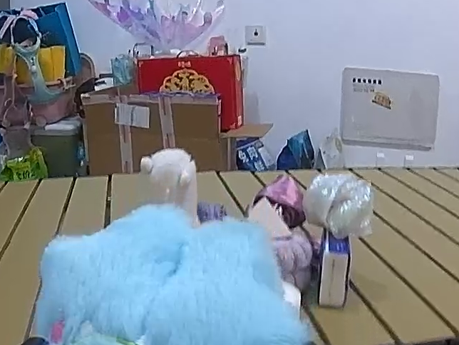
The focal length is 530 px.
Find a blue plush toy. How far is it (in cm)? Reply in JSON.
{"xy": [171, 331], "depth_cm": 13.7}
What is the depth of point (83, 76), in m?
2.466
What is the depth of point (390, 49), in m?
2.142
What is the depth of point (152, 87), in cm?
204.4
